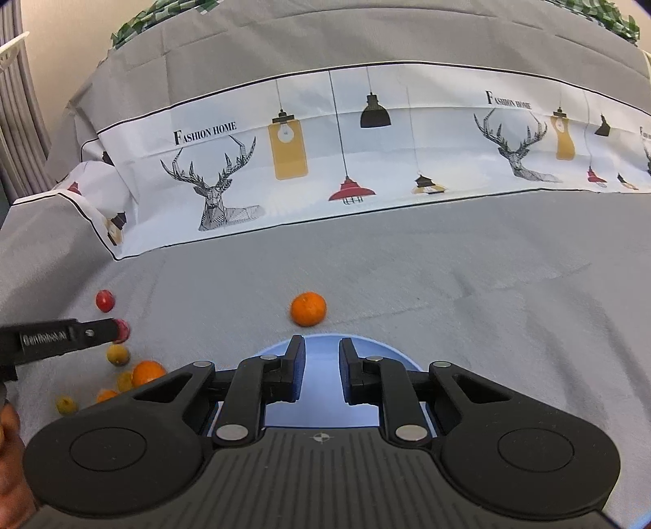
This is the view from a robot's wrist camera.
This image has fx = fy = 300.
So how far away from us is the light blue plate seen at (326, 407) in this picture?
0.244 meters

What is the distance between the camera and the spot at (102, 385)?
0.278 meters

Tell me the distance from the viewpoint to the orange seen at (308, 309).
0.314 meters

What is the depth value of the spot at (558, 390)?
0.202 meters

